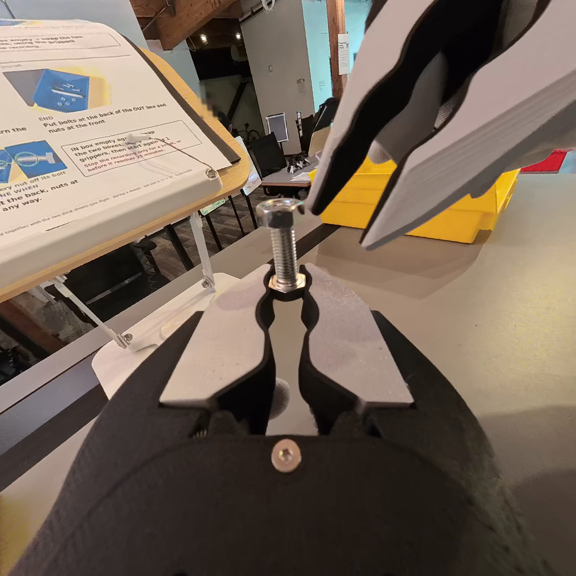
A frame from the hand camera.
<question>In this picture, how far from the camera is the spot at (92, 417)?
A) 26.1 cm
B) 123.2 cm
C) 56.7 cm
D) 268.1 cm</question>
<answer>A)</answer>
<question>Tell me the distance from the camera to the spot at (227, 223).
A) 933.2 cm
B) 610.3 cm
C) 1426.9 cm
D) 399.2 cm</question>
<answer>D)</answer>
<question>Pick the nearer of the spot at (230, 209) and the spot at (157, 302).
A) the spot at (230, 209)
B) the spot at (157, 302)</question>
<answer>B)</answer>
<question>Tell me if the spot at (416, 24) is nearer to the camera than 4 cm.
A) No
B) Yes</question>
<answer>A)</answer>
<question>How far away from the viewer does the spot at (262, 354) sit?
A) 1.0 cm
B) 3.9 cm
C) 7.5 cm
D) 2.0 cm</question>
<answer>C)</answer>
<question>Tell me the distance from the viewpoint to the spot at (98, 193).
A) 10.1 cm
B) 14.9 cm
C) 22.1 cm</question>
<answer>C)</answer>
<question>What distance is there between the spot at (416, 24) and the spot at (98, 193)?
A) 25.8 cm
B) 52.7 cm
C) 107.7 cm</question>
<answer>A)</answer>
